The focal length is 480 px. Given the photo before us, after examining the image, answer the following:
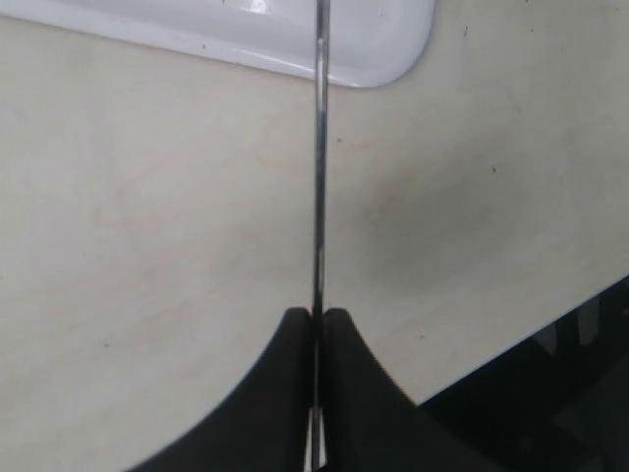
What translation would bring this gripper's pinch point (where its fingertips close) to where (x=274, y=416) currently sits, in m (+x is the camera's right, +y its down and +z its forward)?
(-0.007, -0.002, -0.048)

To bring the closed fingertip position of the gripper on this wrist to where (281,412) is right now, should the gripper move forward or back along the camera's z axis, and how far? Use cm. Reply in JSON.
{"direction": "back", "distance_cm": 4.7}

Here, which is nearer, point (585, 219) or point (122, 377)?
point (122, 377)

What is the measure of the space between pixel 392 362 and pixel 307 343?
145 mm

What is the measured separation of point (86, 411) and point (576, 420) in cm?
40.1

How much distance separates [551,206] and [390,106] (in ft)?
0.375

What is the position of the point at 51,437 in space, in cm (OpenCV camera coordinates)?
(-9.1, 7.8, 17.0)

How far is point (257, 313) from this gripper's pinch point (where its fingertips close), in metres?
0.081

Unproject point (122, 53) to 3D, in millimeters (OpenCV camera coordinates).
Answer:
(-64, -54, 163)

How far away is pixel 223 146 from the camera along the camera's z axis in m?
0.182

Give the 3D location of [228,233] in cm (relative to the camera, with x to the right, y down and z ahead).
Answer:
(-3.3, 0.8, 18.7)

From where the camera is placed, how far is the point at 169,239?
178 mm

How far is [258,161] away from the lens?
7.43 inches

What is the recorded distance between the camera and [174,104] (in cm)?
17.3

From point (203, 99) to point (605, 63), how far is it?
0.713 feet

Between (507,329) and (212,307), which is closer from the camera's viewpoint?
(212,307)

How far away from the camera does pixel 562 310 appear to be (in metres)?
0.275

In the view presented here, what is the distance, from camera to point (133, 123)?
168 millimetres

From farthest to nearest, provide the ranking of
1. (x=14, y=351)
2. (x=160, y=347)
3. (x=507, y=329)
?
(x=507, y=329), (x=160, y=347), (x=14, y=351)

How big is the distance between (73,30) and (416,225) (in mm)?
156

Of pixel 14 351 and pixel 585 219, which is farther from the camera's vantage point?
pixel 585 219

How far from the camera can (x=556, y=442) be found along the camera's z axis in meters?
0.290

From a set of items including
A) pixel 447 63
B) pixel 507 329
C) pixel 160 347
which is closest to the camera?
pixel 160 347

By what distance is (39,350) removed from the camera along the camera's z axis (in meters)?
0.165

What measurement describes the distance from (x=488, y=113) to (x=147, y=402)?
195 millimetres

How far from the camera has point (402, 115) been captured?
0.213 m

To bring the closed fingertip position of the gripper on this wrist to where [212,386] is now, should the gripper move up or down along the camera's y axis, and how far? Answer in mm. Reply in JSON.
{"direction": "down", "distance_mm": 37}
